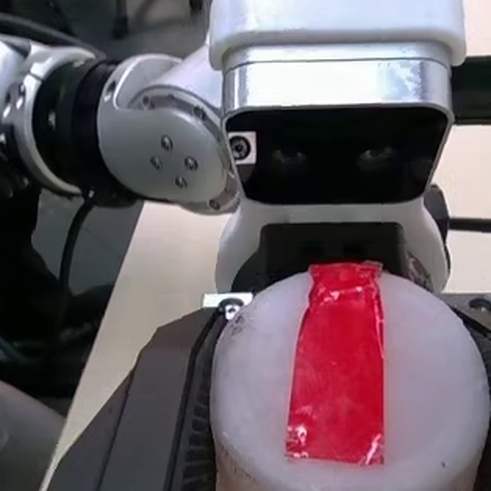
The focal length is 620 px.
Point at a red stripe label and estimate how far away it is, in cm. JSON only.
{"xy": [338, 397], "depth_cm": 7.3}
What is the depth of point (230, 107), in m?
0.106
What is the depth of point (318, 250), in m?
0.138
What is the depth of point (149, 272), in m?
0.367
